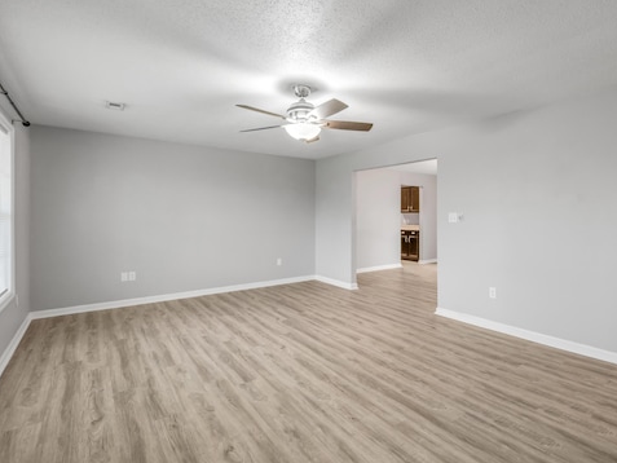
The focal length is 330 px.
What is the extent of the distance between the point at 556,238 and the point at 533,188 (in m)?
0.58

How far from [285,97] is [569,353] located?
371 cm

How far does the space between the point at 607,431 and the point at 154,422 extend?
2.81m

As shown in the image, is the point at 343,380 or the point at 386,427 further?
the point at 343,380

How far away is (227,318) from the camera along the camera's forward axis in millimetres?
4464

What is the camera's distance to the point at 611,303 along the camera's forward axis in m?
2.81

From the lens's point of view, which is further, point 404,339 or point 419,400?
point 404,339

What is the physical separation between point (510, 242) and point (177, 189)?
15.8 feet

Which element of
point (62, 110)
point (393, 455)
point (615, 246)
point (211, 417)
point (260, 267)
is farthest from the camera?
point (260, 267)

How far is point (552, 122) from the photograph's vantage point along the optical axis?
10.4 ft

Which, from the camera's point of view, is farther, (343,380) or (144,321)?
(144,321)

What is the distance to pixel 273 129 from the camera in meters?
4.51

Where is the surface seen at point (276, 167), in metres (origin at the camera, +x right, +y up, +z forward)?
(-0.57, 1.23, 6.44)

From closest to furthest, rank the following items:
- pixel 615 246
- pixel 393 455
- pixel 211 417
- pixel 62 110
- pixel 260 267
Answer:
pixel 393 455
pixel 211 417
pixel 615 246
pixel 62 110
pixel 260 267

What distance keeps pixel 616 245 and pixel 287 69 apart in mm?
3271

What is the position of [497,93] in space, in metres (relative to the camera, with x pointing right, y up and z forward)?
(1.80, 1.31, 2.96)

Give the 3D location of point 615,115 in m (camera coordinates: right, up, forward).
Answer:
(2.79, 1.05, 2.73)

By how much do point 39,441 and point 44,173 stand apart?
3701 mm

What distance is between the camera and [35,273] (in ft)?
15.4

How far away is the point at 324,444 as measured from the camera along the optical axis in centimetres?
196

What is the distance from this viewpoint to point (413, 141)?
4715 mm

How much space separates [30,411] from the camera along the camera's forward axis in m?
2.48

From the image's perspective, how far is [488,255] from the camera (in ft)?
12.5
